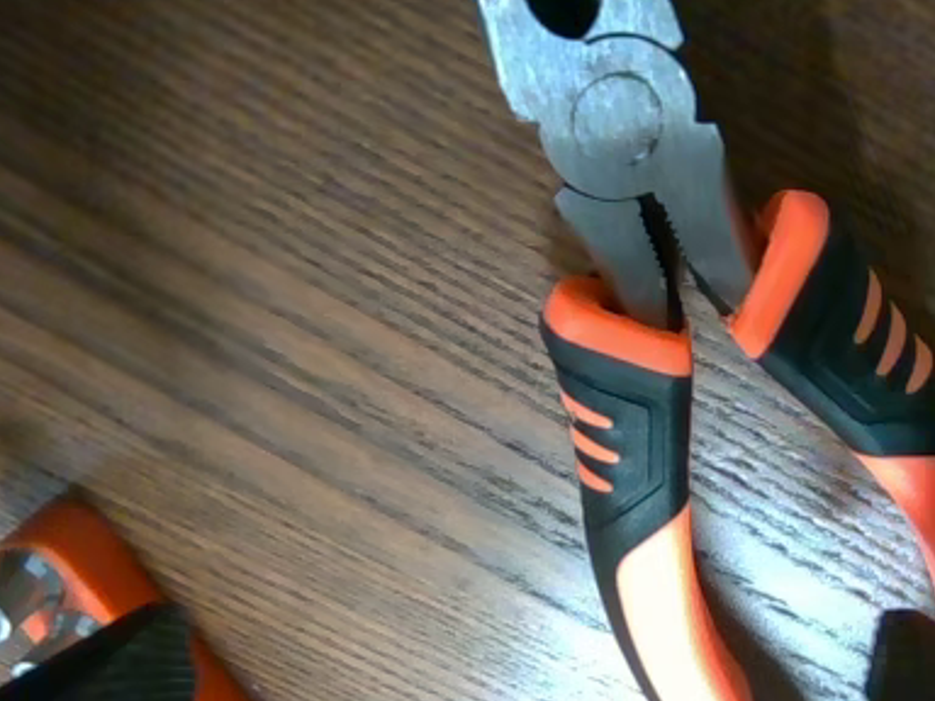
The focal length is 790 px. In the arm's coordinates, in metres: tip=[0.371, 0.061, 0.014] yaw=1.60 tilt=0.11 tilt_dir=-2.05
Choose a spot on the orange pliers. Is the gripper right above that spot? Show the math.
Orange pliers: at (631, 434)
Spot straight below the gripper: (545, 534)
Gap right in the picture ~ 0.012 m
Gap up in the picture ~ 0.027 m
Picture right, in the arm's axes = (cos(yaw), sin(yaw)) = (cos(1.60), sin(1.60)) = (-0.029, 1.000)
Picture up, in the arm's axes = (-sin(yaw), cos(yaw)) = (-1.000, -0.029)
Move = gap right * picture right + gap up * picture up = 0.012 * (-0.029, 1.000) + 0.027 * (-1.000, -0.029) = (-0.027, 0.011) m
Target = tip + move = (0.371, 0.061) + (-0.027, 0.011) = (0.344, 0.072) m
Distance to move = sqrt((-0.027)**2 + 0.011**2) = 0.029 m
Lined up (within 0.02 m)? 0.029 >= 0.02, so no
